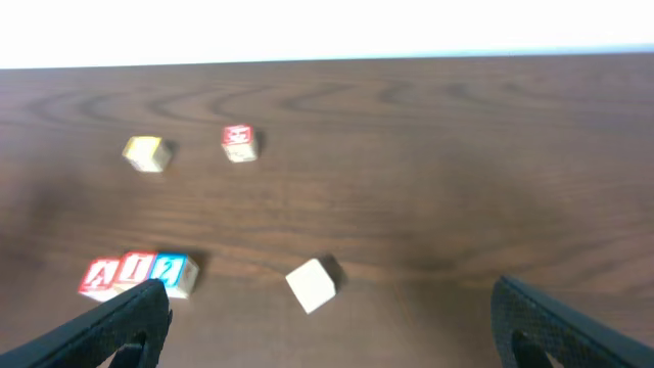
Input: Please verify whether the lens is less than 20 cm from the surface at x=604, y=39. (Y/N)
Output: N
Input: Could you estimate how far the surface at x=270, y=302 is from the camera?
Output: 30.3 cm
Input: Camera-to-surface at x=610, y=73 range?
Output: 44.8 cm
